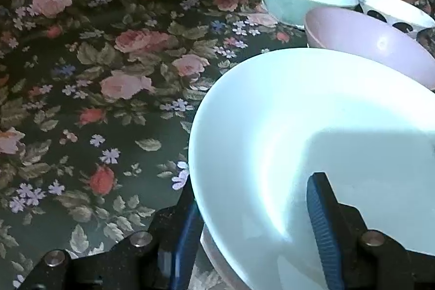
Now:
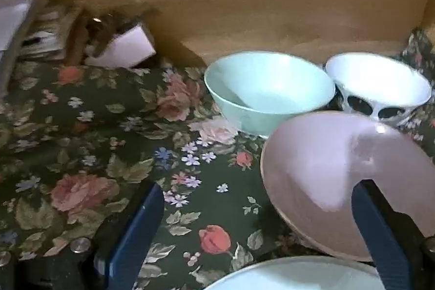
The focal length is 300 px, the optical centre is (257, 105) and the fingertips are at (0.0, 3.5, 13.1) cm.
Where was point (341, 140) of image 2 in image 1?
[362, 31]
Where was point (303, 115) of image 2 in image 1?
[333, 8]
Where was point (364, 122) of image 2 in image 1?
[381, 22]
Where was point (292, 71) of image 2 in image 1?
out of view
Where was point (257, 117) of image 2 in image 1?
[298, 3]
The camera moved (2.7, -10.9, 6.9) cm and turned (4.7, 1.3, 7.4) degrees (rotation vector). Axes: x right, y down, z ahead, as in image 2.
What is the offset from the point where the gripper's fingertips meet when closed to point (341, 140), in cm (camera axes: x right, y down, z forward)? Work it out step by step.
In image 1: (362, 31)
Lens distortion: too large to triangulate
Depth ≈ 28.3 cm
Right of the camera ≈ 8.2 cm
Down from the camera ≈ 3.4 cm
From the fingertips = (right, down, depth) - fingertips = (8.2, 3.4, 28.3) - (0.0, 3.5, 13.1) = (8.2, -0.1, 15.2) cm
Would the fingertips close on that exact spot? no
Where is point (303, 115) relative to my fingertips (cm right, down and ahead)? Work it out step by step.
In image 1: (333, 8)
Lens distortion: too large to triangulate
Depth ≈ 27.4 cm
Right of the camera = (x - centre x) * depth / focal length = (303 - 257) * 27.4 / 300 = 4.2 cm
Down from the camera = (y - centre y) * depth / focal length = (115 - 105) * 27.4 / 300 = 0.9 cm
From the fingertips = (right, down, depth) - fingertips = (4.2, 0.9, 27.4) - (0.0, 3.5, 13.1) = (4.2, -2.6, 14.3) cm
Would the fingertips close on that exact spot? no
